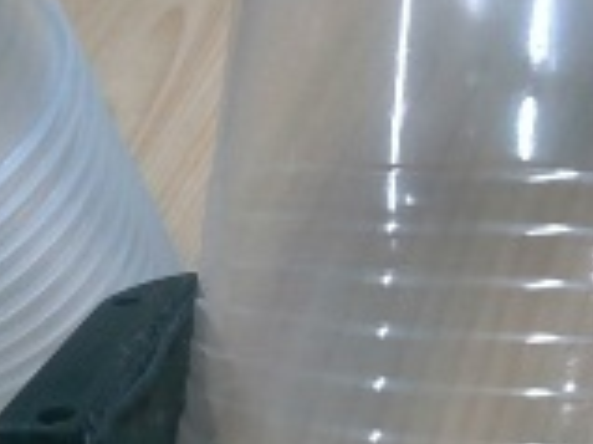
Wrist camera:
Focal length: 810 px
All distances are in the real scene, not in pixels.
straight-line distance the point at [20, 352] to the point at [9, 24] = 5.0 centimeters.
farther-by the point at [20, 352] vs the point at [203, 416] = 3.9 centimeters.
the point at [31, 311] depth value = 13.0 centimeters.
